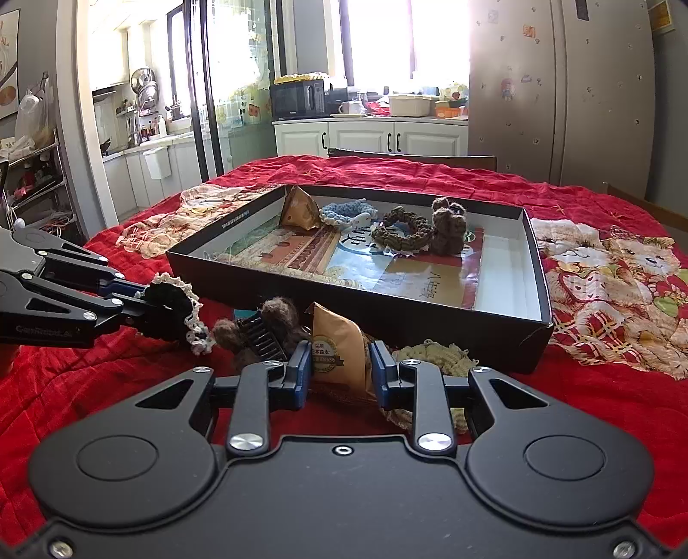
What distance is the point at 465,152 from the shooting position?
1619 mm

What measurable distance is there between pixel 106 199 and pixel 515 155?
74.75 inches

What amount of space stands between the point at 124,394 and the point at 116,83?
14.029 ft

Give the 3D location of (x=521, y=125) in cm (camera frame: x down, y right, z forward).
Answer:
(-62.3, 77.5, 111.9)

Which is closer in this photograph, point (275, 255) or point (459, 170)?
point (275, 255)

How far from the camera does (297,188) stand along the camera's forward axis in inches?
14.05

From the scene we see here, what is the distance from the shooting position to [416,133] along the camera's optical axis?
170.7 cm

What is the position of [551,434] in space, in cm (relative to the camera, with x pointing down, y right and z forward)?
(3.4, 4.3, 4.9)

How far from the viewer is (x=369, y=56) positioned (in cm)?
202.1

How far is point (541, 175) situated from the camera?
1172 millimetres

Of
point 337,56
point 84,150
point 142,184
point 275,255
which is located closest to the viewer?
point 275,255

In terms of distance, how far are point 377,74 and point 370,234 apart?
7.359ft

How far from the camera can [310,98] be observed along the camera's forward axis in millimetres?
1902

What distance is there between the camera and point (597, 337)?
0.609 ft

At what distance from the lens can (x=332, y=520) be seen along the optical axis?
3.7 centimetres

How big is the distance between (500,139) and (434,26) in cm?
122.7

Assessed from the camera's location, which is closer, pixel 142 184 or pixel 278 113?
pixel 278 113

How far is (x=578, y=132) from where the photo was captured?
0.993m

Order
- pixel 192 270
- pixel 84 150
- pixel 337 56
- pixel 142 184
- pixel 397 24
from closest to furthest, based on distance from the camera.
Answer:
pixel 192 270, pixel 84 150, pixel 397 24, pixel 337 56, pixel 142 184

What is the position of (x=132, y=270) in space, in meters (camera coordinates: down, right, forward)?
(-0.001, -0.258, 0.334)

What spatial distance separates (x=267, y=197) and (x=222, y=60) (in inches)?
79.95

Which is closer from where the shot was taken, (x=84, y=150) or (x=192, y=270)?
(x=192, y=270)

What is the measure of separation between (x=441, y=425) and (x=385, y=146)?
1.948 m
